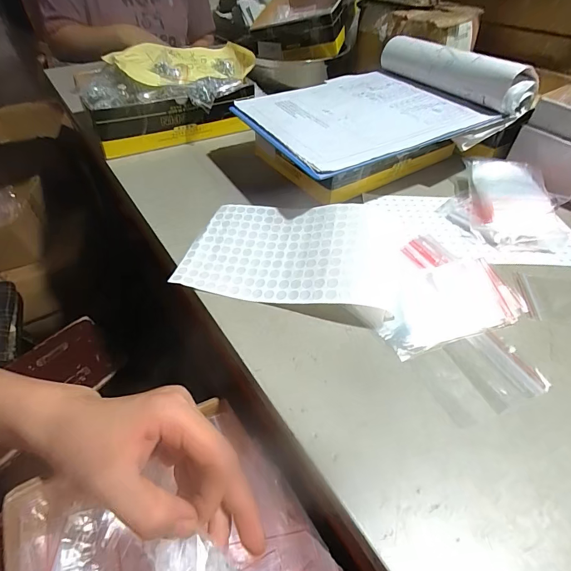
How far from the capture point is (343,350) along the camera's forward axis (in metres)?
0.308

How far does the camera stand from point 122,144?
1.680 ft

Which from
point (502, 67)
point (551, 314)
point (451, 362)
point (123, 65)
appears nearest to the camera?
point (451, 362)

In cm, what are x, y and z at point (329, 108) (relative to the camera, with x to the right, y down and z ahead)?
(5.8, -24.0, 46.6)

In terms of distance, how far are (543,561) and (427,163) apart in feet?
1.477

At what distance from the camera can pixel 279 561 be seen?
0.272 m

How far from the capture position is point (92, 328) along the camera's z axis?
0.681 metres

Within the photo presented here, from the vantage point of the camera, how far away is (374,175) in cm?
46.4

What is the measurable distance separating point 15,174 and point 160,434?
1.298 meters

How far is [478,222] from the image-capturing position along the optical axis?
420 millimetres

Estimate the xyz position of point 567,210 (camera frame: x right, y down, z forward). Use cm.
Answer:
(35.4, -9.7, 46.2)

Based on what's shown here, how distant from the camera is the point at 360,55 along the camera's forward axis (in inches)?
28.60

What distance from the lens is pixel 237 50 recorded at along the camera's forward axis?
0.620m

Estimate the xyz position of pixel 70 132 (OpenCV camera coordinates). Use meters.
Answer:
(-0.714, -0.508, 1.112)

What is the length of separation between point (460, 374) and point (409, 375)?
0.133ft

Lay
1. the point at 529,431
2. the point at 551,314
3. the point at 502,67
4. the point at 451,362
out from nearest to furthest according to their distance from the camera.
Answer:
the point at 529,431 → the point at 451,362 → the point at 551,314 → the point at 502,67

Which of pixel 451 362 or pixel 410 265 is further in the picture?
pixel 410 265

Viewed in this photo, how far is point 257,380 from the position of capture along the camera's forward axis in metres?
0.286

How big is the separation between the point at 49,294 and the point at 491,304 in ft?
3.240

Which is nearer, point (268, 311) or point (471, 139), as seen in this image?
point (268, 311)

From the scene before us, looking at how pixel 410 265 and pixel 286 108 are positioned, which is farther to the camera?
pixel 286 108

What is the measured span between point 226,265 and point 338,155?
0.169 metres

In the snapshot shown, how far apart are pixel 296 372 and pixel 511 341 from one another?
0.188 m
